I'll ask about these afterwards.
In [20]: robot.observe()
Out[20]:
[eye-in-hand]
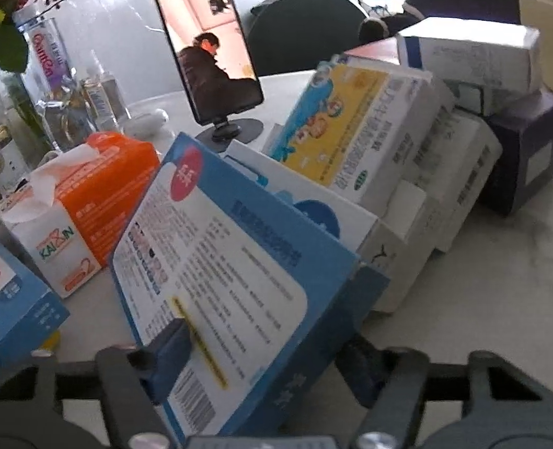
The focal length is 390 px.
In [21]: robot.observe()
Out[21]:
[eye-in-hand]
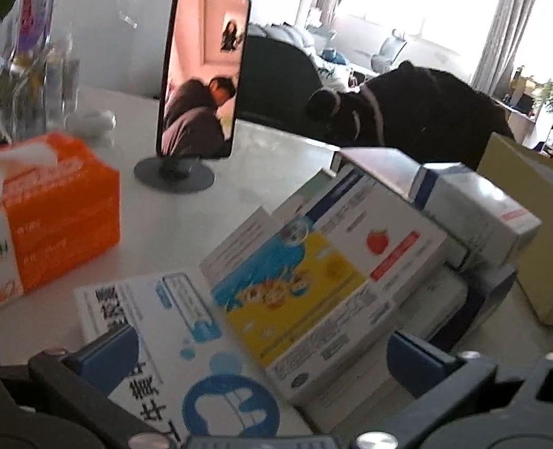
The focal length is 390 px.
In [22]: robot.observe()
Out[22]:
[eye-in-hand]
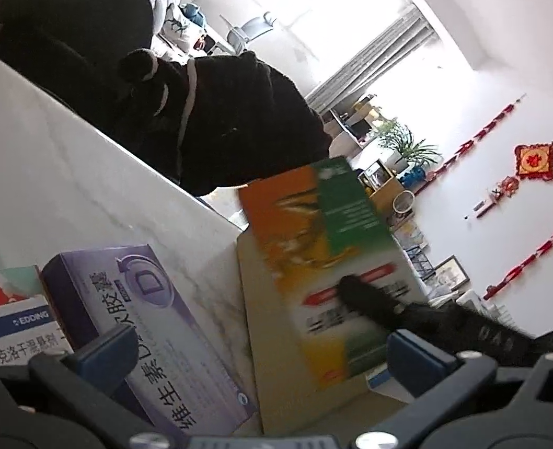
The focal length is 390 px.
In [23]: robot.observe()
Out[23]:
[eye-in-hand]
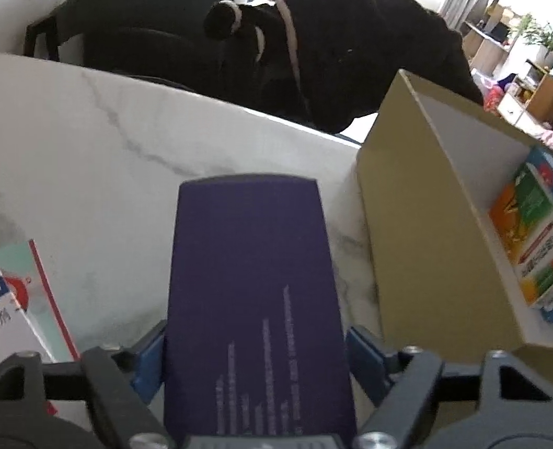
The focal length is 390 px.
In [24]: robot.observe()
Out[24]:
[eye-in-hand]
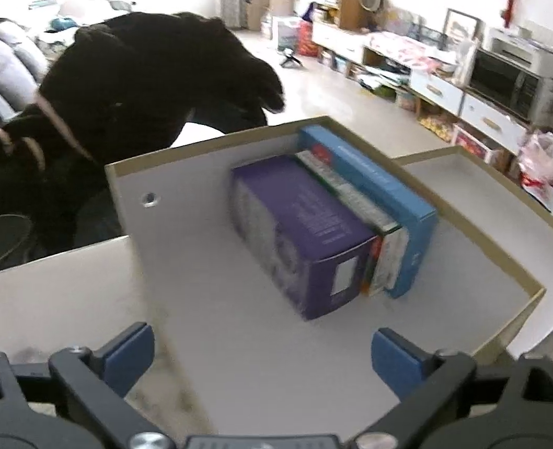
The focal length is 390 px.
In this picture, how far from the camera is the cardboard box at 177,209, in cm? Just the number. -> 36.6
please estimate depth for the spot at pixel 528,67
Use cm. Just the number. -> 146.2
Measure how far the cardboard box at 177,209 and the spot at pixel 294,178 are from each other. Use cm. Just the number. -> 11.5
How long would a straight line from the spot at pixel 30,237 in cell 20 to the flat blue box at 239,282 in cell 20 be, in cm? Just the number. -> 17.3
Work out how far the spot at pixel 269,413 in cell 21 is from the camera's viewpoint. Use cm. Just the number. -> 16.0
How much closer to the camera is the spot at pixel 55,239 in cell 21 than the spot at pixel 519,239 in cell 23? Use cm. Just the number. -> 14.7
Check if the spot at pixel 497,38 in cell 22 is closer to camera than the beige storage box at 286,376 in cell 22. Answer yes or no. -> no
